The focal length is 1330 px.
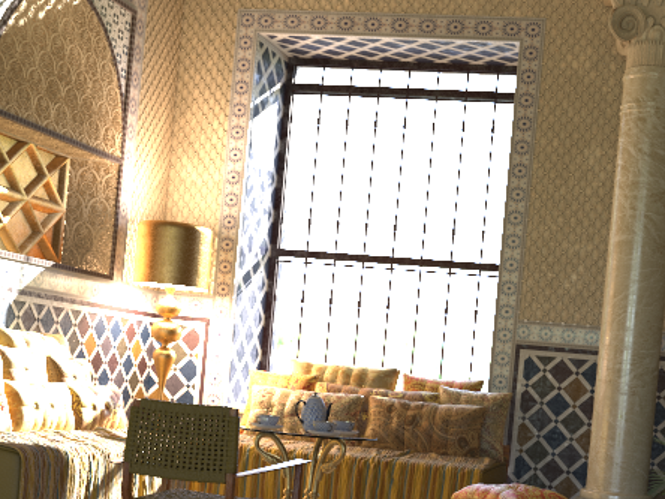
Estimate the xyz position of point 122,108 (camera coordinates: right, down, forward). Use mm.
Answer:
(-2031, -1347, 13485)

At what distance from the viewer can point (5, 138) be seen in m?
12.2

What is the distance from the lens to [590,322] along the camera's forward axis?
42.6ft

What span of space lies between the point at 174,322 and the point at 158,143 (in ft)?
6.62

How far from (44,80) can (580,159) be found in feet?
16.7

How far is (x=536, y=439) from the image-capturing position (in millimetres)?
12997

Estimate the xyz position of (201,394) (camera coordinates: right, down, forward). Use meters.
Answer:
(-1.38, 1.54, 14.15)

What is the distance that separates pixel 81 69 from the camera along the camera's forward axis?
41.8ft

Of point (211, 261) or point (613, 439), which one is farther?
point (211, 261)

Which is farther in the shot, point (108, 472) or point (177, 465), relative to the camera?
point (108, 472)

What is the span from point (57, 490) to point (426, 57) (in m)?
6.82

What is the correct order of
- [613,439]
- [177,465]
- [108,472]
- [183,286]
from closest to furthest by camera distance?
1. [177,465]
2. [108,472]
3. [613,439]
4. [183,286]

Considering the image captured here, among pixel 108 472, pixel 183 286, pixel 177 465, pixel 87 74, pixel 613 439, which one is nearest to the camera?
pixel 177 465

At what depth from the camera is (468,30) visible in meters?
13.7

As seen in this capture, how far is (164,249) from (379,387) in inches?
98.6

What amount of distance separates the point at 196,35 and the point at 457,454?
5.39 meters

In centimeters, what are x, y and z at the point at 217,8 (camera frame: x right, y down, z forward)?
(-118, -252, 1461)

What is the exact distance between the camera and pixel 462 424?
12487mm

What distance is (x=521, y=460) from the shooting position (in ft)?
42.7

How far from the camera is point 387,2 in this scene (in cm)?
1405

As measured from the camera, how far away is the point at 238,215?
1427 centimetres

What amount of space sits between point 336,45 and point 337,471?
15.9 ft

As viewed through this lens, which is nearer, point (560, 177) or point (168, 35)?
point (560, 177)
